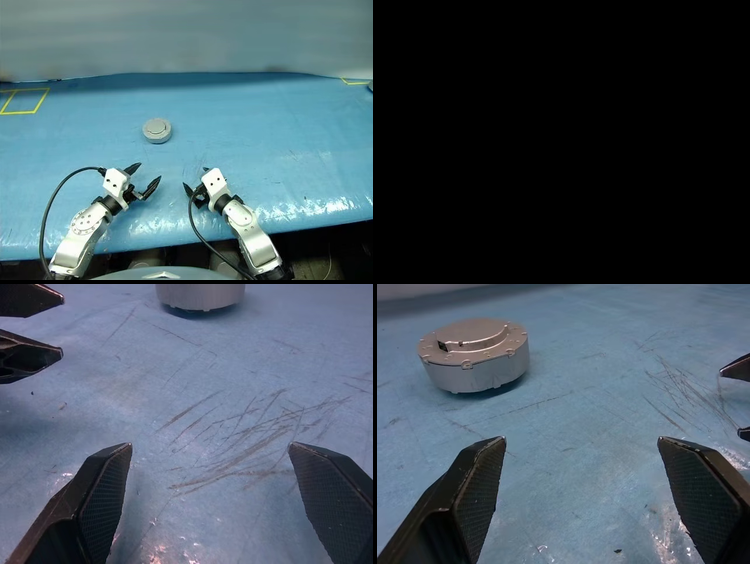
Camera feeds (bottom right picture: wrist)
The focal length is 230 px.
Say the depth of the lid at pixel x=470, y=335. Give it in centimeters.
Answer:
Maybe 19.6 cm.
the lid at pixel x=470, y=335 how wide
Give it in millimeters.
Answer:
Around 89 mm across.
